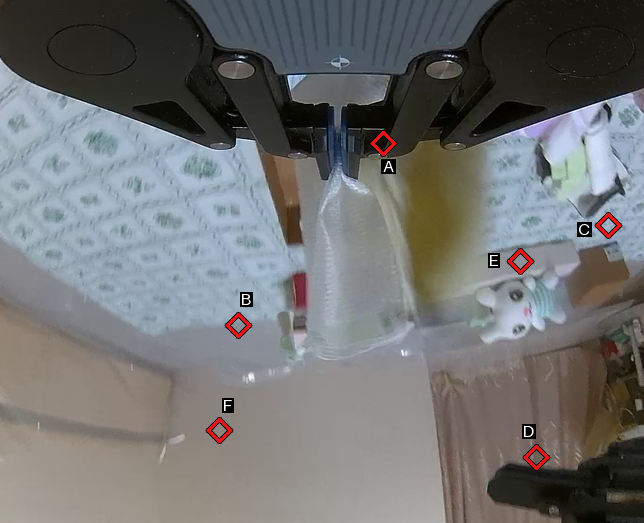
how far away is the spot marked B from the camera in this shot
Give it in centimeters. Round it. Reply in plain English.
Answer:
About 91 cm from the camera.
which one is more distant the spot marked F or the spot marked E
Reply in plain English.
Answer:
It's the spot marked F.
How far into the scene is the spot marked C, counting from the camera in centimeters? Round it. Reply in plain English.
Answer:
Its depth is about 58 cm.
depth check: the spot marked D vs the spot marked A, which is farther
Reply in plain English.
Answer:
The spot marked D.
